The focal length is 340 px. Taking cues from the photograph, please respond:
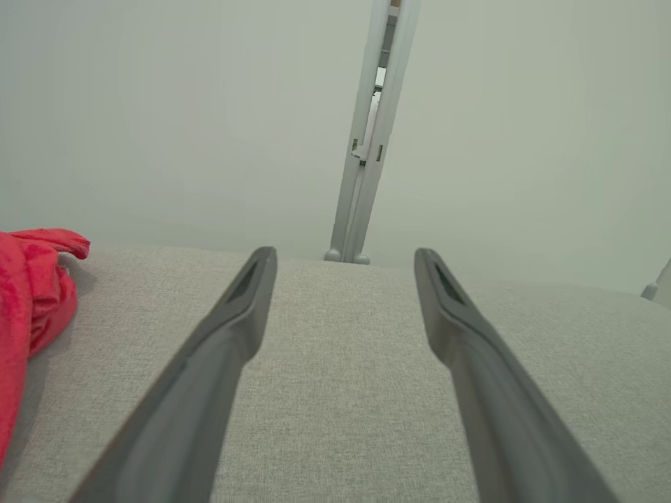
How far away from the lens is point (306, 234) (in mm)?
798

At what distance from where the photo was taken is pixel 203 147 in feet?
2.229

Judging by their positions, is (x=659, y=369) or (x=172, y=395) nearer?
(x=172, y=395)

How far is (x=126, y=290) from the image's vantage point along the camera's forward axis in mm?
349

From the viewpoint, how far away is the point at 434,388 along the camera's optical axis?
0.297 m

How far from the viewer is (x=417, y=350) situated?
337mm

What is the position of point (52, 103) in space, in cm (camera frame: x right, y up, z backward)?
(-52.4, 27.6, -60.3)

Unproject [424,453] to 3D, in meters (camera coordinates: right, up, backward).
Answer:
(0.063, -0.144, -0.245)

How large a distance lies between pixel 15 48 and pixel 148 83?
8.92 inches

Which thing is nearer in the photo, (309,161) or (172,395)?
(172,395)

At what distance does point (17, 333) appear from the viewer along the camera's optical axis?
21.3 cm

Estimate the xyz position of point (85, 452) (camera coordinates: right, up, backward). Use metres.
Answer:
(-0.154, -0.124, -0.207)

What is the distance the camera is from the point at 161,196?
0.711 m

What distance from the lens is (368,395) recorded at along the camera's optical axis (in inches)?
11.02

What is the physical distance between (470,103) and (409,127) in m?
0.137

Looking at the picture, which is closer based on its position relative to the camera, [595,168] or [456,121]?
[456,121]

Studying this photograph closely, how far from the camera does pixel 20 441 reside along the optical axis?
0.670 feet

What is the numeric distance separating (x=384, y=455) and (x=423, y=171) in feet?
2.067

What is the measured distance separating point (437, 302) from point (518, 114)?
805 mm

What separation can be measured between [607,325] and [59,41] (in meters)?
0.982

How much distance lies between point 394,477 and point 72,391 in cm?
23.2

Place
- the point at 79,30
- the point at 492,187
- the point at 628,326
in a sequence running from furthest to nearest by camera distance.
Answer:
the point at 492,187 > the point at 79,30 > the point at 628,326

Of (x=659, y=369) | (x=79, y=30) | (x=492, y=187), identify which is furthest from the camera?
(x=492, y=187)
